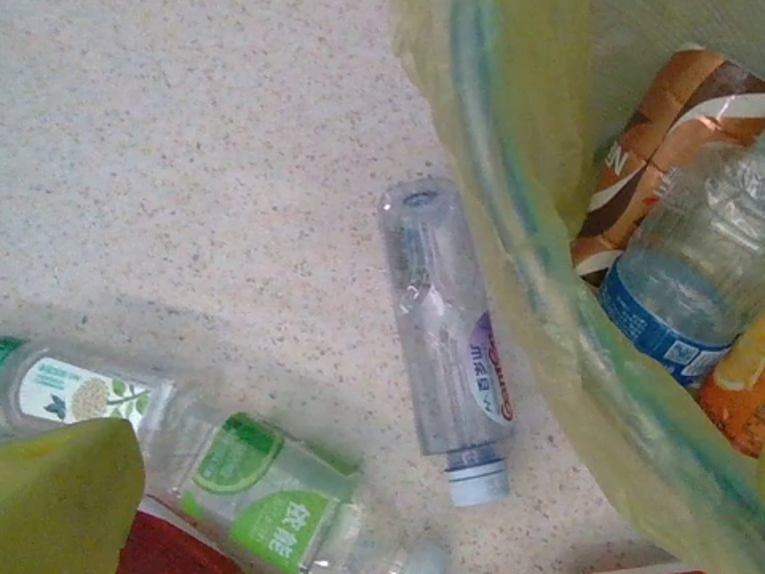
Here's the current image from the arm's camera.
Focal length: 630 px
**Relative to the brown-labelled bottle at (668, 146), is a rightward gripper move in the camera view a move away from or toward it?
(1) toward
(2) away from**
(1)

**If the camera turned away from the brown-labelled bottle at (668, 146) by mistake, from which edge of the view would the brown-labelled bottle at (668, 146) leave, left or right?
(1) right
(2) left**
(1)

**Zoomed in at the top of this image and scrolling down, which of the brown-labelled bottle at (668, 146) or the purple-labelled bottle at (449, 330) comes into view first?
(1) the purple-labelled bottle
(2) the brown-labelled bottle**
(2)

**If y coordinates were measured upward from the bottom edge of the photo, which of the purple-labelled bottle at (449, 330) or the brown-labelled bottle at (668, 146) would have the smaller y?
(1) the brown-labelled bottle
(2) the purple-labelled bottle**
(2)

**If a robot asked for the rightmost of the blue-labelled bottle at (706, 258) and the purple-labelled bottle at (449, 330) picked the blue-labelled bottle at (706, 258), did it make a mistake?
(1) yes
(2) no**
(2)

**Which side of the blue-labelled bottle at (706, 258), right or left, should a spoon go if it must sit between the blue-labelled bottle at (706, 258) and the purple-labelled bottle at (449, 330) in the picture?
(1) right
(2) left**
(2)

